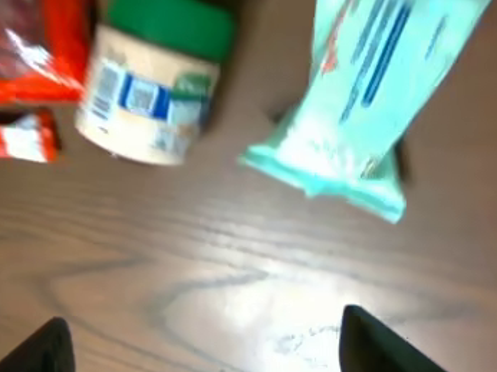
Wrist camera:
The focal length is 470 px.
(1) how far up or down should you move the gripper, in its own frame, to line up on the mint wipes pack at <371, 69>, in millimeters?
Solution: Shift 27 mm up.
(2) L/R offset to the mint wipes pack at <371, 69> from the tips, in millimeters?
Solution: Best guess: 84 mm right.
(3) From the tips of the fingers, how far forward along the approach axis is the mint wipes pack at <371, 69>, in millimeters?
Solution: Approximately 155 mm.
